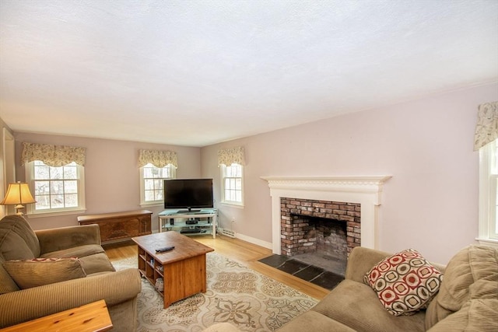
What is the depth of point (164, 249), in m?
2.758
